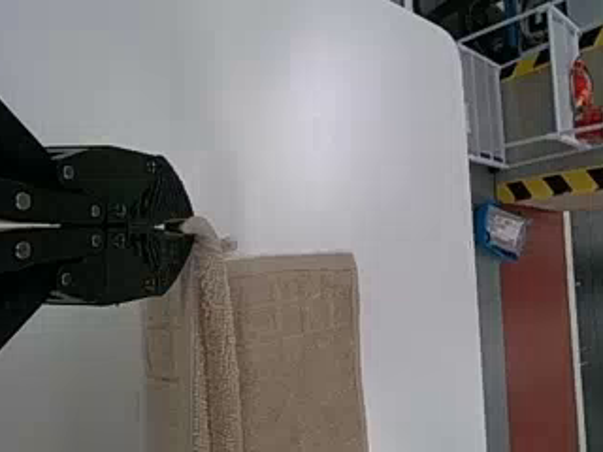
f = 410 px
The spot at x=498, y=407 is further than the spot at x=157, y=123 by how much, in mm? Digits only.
1639
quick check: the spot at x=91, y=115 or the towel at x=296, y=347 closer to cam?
spot at x=91, y=115
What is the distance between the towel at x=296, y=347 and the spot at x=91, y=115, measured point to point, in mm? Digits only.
234
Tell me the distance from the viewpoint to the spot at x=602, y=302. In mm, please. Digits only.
2841
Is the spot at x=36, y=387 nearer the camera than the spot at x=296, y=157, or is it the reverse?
spot at x=36, y=387
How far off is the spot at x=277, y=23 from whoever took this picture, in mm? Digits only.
373
